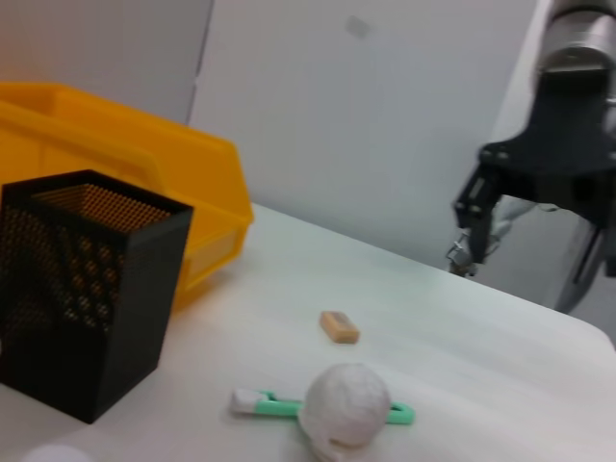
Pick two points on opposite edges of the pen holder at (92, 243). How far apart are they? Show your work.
Physical span ≈ 13.1 cm
Opposite edges: (50, 405), (103, 175)
Span in pixels = √((103 - 50)² + (405 - 175)²) = 236 px
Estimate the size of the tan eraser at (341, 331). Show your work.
Physical span ≈ 3.4 cm
Opposite edges: (327, 312), (351, 343)
Span in pixels = √((351 - 327)² + (343 - 312)²) = 39 px
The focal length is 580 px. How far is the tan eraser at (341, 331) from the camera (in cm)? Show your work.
Distance from the camera = focal length · physical span / span in pixels = 580 · 3.4 / 39 = 50.6 cm
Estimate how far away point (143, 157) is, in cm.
38.4
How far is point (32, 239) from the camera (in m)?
0.288
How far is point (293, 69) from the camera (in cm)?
79.4
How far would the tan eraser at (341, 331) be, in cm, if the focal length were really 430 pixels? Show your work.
Distance from the camera = focal length · physical span / span in pixels = 430 · 3.4 / 39 = 37.5 cm
